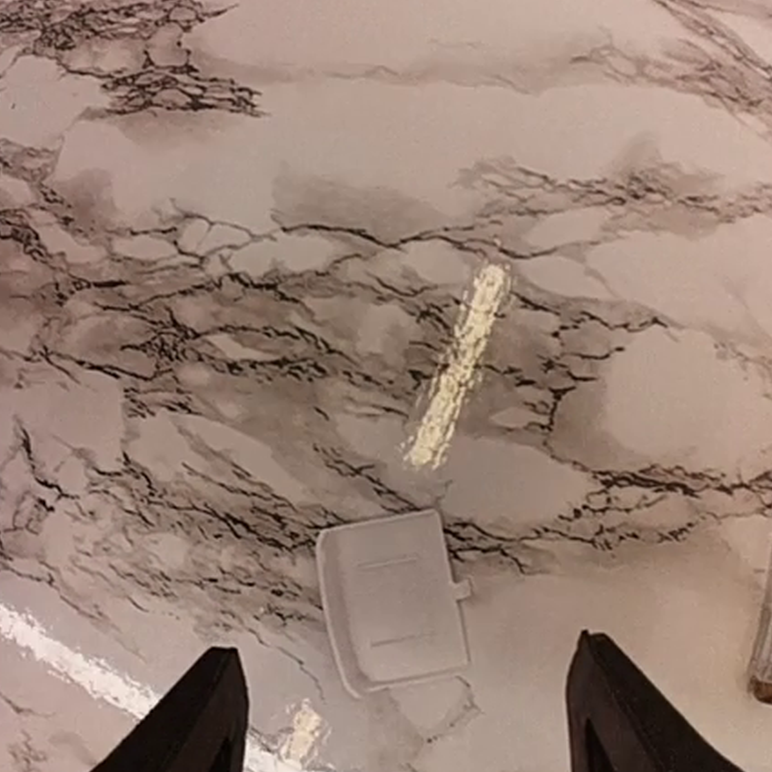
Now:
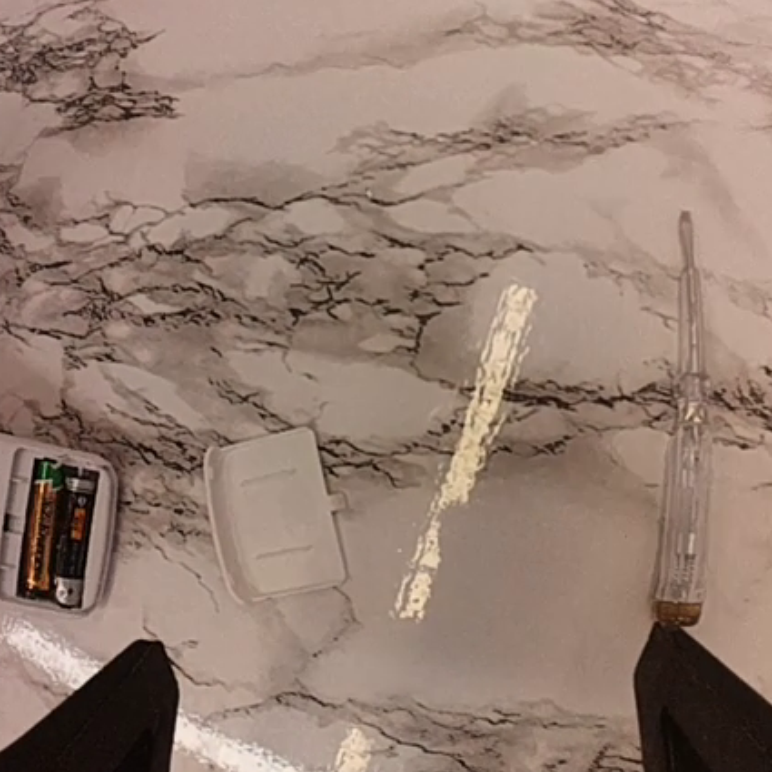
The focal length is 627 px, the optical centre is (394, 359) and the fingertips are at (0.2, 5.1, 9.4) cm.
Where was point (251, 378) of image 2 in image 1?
[365, 448]
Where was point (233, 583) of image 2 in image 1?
[347, 673]
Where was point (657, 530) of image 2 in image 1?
[760, 614]
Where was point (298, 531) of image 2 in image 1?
[420, 619]
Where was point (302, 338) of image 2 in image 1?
[424, 406]
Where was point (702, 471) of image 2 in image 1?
out of view
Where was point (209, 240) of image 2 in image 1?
[309, 276]
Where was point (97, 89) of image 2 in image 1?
[154, 68]
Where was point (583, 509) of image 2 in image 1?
[697, 594]
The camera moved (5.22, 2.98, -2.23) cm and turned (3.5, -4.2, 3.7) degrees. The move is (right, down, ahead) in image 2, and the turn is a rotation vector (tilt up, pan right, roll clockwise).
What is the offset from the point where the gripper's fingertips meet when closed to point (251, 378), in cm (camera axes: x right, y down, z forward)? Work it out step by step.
Same point in image 1: (365, 448)
Lens distortion: small
With the camera's turn undone = (365, 448) rotated by (-3.5, 4.2, -3.7) degrees = (418, 488)
Parallax in x = 418 − 251 = 167 px
Pixels from centre = 418 − 394 = 24 px
Depth = (focal length × move right − pixels from centre × move ahead) / parallax = (627 × 5.22 − 24 × (-2.23)) / 167 = (3272.94 − (-53.52)) / 167 = 3326.46 / 167 = 19.9 cm
Right of the camera = (x − centre x) × depth / focal length = (251 − 394) × 19.9 / 627 = -4.5 cm
Down from the camera = (y − centre y) × depth / focal length = (378 − 359) × 19.9 / 627 = 0.6 cm
Offset = (right, down, depth) − fingertips = (-4.5, 0.6, 19.9) − (0.2, 5.1, 9.4) = (-4.7, -4.5, 10.5) cm
Would closing now pinch that exact spot? no
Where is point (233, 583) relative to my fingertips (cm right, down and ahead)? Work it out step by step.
Same point in image 1: (347, 673)
Lens distortion: significant, but it mostly cancels in the depth
With the camera's turn undone = (347, 673) rotated by (-3.5, 4.2, -3.7) degrees = (414, 723)
Parallax in x = 414 − 233 = 181 px
Pixels from centre = 414 − 394 = 20 px
Depth = (focal length × move right − pixels from centre × move ahead) / parallax = (627 × 5.22 − 20 × (-2.23)) / 181 = (3272.94 − (-44.6)) / 181 = 3317.54 / 181 = 18.3 cm
Right of the camera ≈ -5.0 cm
Down from the camera ≈ 7.0 cm
Offset = (right, down, depth) − fingertips = (-5.0, 7.0, 18.3) − (0.2, 5.1, 9.4) = (-5.2, 1.9, 8.9) cm
Would closing now pinch that exact spot? no
